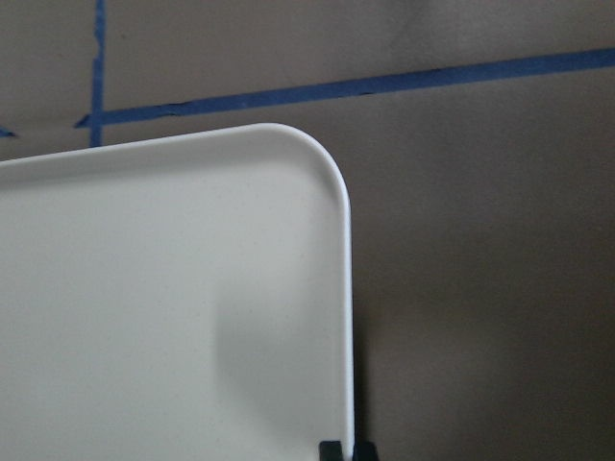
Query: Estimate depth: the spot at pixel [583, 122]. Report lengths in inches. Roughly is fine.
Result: Approximately 9 in
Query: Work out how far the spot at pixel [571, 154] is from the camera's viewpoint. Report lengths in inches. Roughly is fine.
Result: Approximately 9 in
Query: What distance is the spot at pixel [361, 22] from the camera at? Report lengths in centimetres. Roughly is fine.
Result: Approximately 27 cm
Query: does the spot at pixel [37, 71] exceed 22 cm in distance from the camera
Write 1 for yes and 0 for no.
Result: 1
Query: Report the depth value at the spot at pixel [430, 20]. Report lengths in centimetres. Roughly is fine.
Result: Approximately 26 cm
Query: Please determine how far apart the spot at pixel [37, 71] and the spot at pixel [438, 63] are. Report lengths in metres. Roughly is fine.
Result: Approximately 0.30 m
